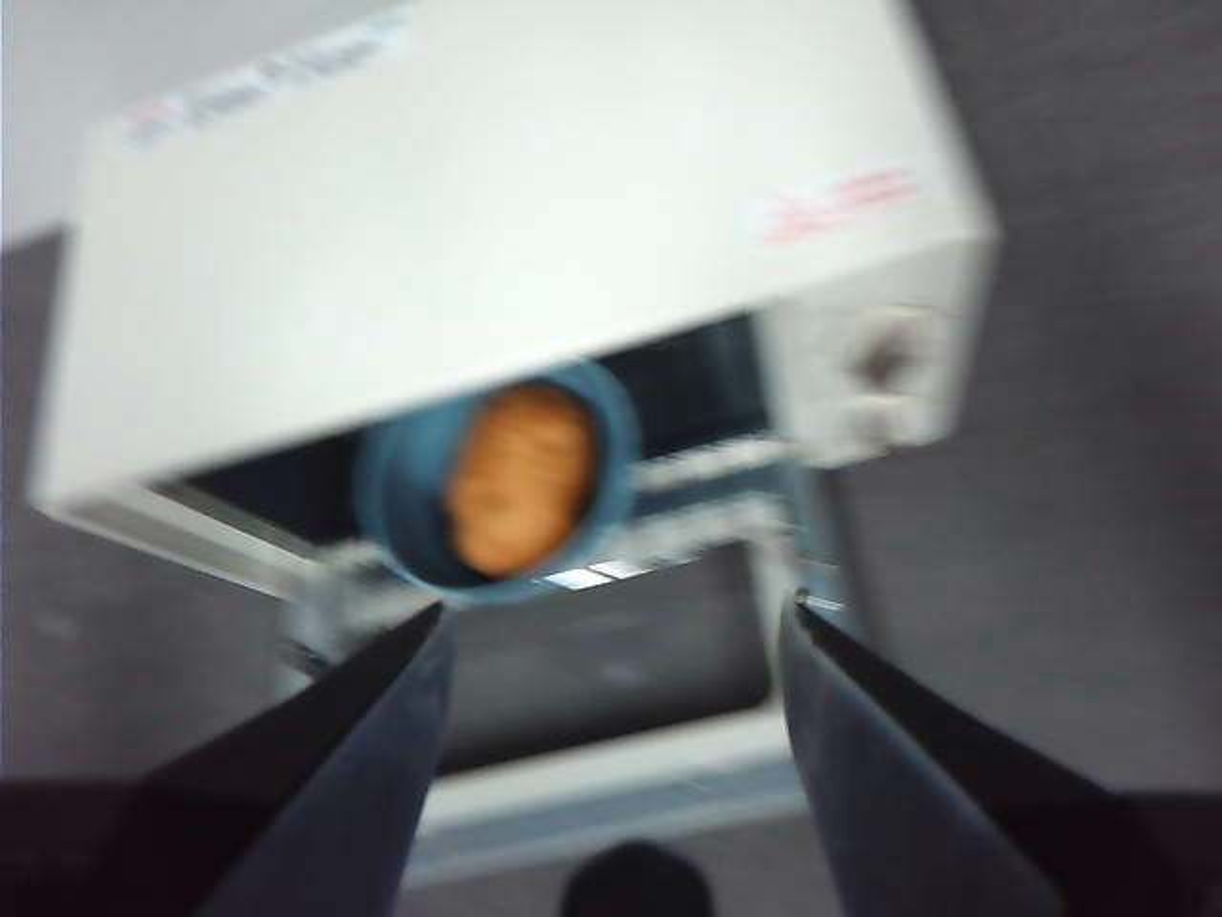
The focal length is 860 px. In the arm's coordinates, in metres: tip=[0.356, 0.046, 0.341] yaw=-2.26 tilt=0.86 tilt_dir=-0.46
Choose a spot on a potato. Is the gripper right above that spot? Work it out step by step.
Potato: pixel (518, 476)
Spot straight below the gripper: (783, 795)
Gap right in the image ~ -0.092 m
Gap up in the image ~ 0.117 m
Image right, in the arm's axes = (cos(yaw), sin(yaw)) = (cos(-2.26), sin(-2.26)) = (-0.636, -0.772)
Image up, in the arm's axes = (-sin(yaw), cos(yaw)) = (0.772, -0.636)
Move = gap right * image right + gap up * image up = -0.092 * (-0.636, -0.772) + 0.117 * (0.772, -0.636) = (0.149, -0.003) m
New position = tip + move = (0.356, 0.046) + (0.149, -0.003) = (0.505, 0.043) m
Length of the move = sqrt(0.149**2 + (-0.003)**2) = 0.149 m
Lined up (within 0.02 m)? 0.149 >= 0.02, so no
